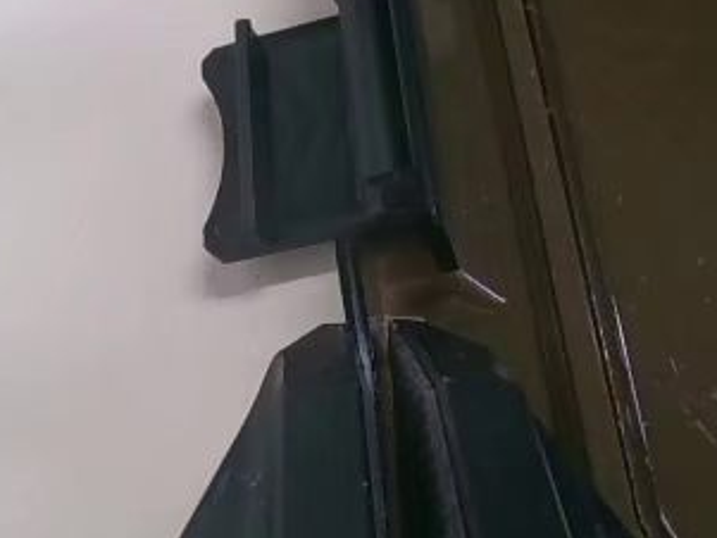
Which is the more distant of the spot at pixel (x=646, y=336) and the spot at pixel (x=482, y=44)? the spot at pixel (x=482, y=44)
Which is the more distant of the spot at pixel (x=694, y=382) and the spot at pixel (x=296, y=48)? the spot at pixel (x=296, y=48)
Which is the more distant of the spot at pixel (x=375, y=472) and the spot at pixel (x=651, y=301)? the spot at pixel (x=651, y=301)
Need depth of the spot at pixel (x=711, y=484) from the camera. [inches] 3.7 inches
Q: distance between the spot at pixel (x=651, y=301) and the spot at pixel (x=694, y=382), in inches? 0.4 inches
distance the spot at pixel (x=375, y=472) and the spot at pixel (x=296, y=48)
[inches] 2.5 inches
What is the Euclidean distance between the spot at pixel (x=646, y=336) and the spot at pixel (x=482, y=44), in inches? 1.7 inches
